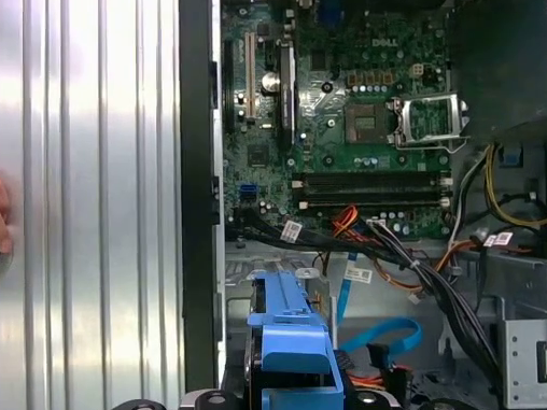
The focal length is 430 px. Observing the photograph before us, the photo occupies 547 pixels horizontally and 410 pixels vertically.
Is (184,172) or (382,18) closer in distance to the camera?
(184,172)

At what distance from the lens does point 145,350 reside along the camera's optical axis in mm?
445

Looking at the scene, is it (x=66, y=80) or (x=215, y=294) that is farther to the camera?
(x=66, y=80)

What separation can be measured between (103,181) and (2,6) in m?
0.22

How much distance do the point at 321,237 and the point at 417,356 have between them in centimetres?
19.6

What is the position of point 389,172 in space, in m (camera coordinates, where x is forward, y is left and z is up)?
(0.435, -0.116, 0.032)

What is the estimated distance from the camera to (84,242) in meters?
0.44

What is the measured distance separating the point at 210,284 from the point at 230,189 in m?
0.17

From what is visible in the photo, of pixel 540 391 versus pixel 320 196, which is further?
pixel 320 196

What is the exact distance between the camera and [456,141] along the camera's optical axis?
424mm

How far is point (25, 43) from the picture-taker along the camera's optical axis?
1.454 feet

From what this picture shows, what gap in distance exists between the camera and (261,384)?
116mm

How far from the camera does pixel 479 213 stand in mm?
453

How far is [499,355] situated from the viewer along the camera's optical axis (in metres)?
0.31

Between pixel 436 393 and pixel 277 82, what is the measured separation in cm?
34.4

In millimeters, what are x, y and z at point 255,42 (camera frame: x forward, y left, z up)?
(432, 18, 165)

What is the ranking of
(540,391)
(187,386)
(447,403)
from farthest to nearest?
1. (540,391)
2. (187,386)
3. (447,403)

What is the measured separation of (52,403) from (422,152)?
0.47 m

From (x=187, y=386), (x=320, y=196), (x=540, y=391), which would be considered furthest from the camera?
(x=320, y=196)

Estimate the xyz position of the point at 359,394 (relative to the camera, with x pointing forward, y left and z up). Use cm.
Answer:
(11.4, -2.3, -5.1)

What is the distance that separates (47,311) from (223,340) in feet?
0.86

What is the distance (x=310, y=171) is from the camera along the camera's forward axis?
43.5cm

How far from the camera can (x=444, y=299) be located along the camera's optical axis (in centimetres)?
36.1
